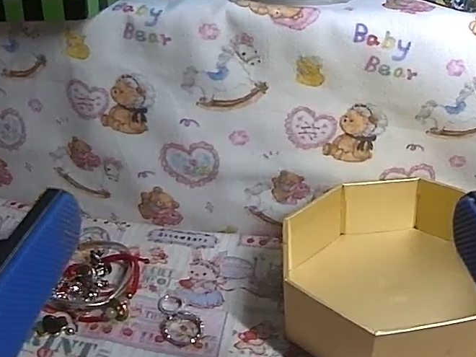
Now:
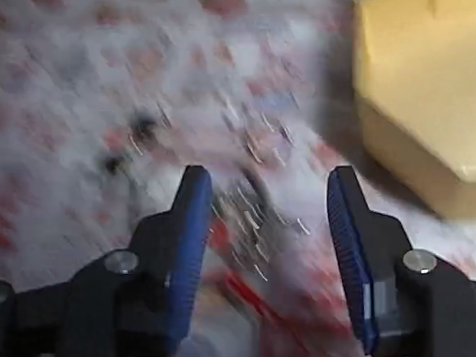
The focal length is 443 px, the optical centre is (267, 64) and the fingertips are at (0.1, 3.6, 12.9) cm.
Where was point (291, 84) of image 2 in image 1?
[219, 283]
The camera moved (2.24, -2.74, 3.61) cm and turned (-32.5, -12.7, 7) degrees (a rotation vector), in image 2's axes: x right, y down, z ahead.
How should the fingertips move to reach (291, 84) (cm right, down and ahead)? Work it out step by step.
In image 1: (219, 283)
Lens distortion: too large to triangulate
Depth by eye ≈ 21.7 cm
Right of the camera = (x - centre x) · depth / focal length = (291 - 267) · 21.7 / 443 = 1.2 cm
Down from the camera = (y - centre y) · depth / focal length = (84 - 64) · 21.7 / 443 = 1.0 cm
Offset = (right, down, depth) - fingertips = (1.2, 1.0, 21.7) - (0.1, 3.6, 12.9) = (1.1, -2.6, 8.8) cm
Between the fingers? no
